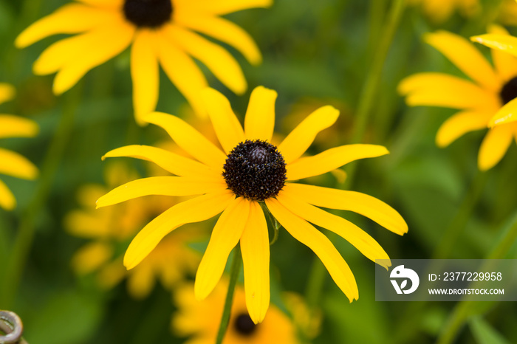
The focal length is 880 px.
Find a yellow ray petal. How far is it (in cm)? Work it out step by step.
Position in the image: (160, 188)
Endpoints: (97, 201), (224, 181)
Size in the image = sqrt((224 - 97)**2 + (201 - 181)**2) = 129 px
True size ~ 3.0 cm
Depth = focal length * true size / size in the image = 880 * 3.0 / 129 = 20.5 cm
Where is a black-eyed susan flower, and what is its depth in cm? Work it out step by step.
Position in the image: (252, 188)
Endpoints: (105, 155), (405, 224)
Size in the image = sqrt((405 - 105)**2 + (224 - 155)**2) = 308 px
True size ~ 7.3 cm
Depth = focal length * true size / size in the image = 880 * 7.3 / 308 = 20.9 cm
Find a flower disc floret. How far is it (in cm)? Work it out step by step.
Position in the image: (255, 170)
Endpoints: (226, 161), (285, 180)
Size in the image = sqrt((285 - 226)**2 + (180 - 161)**2) = 62 px
True size ~ 1.5 cm
Depth = focal length * true size / size in the image = 880 * 1.5 / 62 = 21.3 cm
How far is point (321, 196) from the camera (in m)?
0.21
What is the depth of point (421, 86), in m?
0.28
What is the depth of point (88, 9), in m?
0.28
